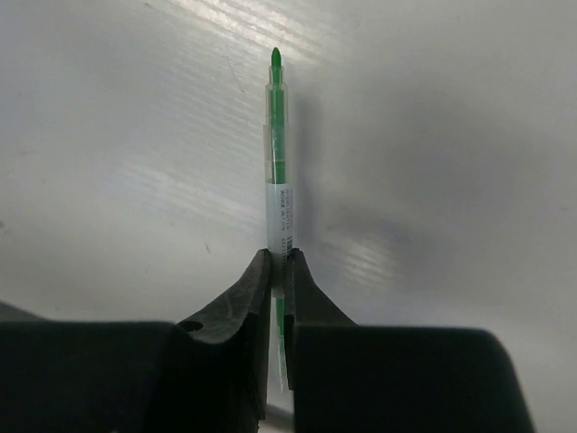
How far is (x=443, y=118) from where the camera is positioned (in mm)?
142

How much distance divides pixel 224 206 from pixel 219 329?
0.314 ft

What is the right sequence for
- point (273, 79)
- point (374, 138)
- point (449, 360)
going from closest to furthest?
1. point (449, 360)
2. point (273, 79)
3. point (374, 138)

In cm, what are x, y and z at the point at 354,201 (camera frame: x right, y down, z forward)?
(2.8, -0.7, 15.7)

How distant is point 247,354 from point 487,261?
13.6 cm

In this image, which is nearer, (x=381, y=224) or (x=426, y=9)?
(x=426, y=9)

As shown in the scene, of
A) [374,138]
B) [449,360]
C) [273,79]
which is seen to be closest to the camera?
[449,360]

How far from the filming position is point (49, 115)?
0.156 m

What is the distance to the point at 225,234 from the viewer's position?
168 mm

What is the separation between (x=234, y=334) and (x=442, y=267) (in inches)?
4.91

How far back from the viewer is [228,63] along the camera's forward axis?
0.143m

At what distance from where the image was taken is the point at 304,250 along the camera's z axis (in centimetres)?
16.7

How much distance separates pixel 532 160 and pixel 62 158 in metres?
0.200

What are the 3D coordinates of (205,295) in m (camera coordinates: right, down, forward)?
(-0.041, 0.039, 0.180)

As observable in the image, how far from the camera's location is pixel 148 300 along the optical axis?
184 mm

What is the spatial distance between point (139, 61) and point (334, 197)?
0.316 ft

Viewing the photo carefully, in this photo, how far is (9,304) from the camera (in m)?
0.193

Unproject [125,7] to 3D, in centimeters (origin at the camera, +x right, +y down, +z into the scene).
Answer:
(-6.3, -8.0, 13.9)

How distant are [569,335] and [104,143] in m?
0.231

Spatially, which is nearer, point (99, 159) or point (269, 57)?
point (269, 57)

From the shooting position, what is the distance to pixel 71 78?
5.91 inches

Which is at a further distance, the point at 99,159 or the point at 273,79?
the point at 99,159

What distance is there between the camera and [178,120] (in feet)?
0.499
